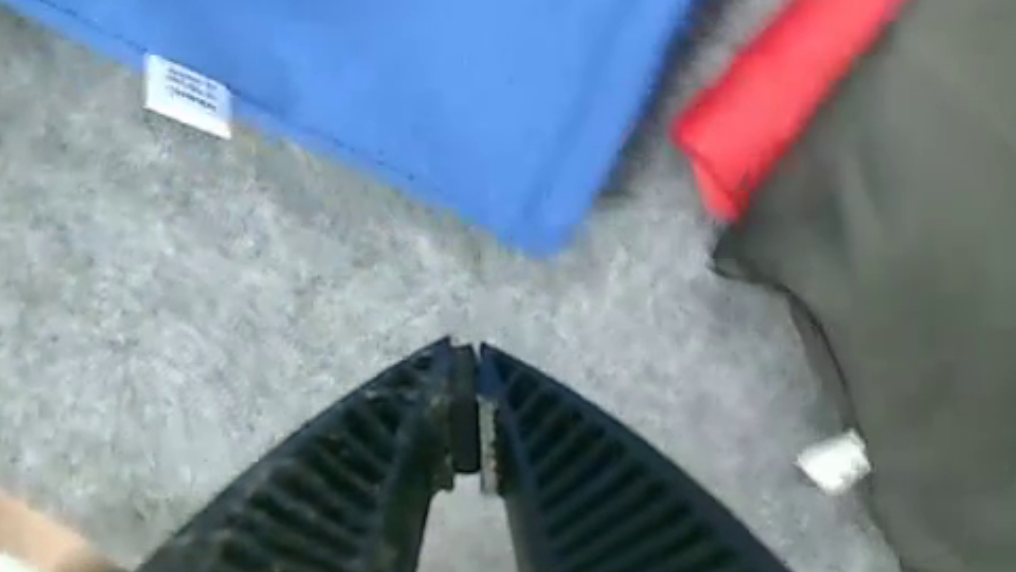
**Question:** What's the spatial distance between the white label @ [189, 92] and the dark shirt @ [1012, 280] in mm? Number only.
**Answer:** 167

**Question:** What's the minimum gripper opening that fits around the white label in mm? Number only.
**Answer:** 11

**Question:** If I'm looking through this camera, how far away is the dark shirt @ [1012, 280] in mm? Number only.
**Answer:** 178

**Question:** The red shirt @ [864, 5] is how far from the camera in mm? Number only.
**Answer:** 191

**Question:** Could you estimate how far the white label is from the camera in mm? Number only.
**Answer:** 202

